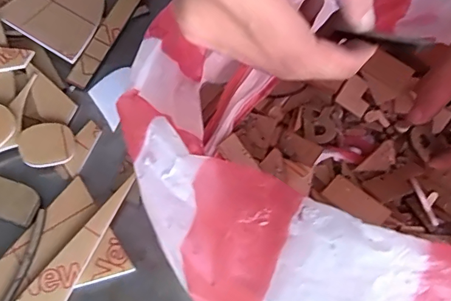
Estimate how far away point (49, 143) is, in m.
0.310
